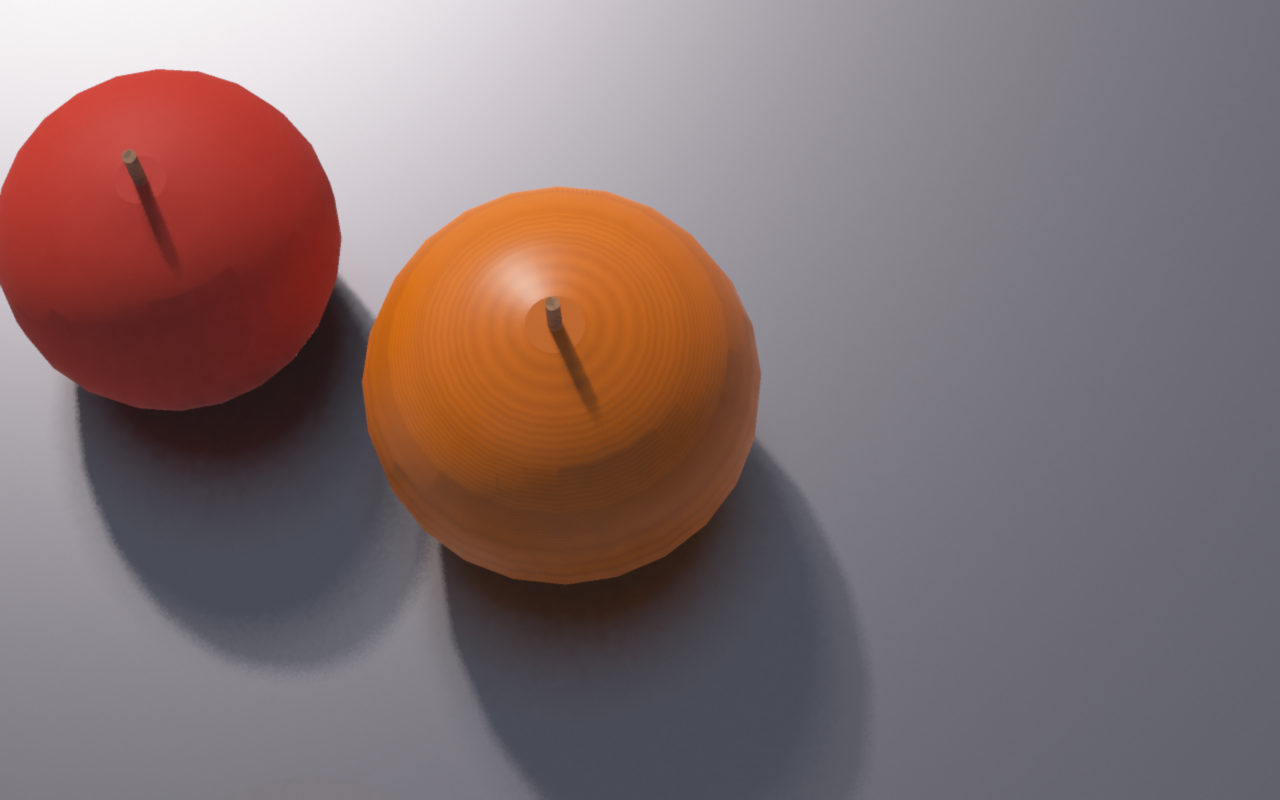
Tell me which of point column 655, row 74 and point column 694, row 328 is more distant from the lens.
point column 655, row 74
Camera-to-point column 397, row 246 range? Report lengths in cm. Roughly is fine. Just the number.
52
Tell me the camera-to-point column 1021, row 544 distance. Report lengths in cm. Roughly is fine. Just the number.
50
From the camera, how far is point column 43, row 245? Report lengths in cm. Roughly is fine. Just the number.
47
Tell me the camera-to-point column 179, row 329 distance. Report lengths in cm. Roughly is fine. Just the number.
47
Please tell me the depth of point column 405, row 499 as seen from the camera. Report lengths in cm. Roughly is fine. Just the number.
47
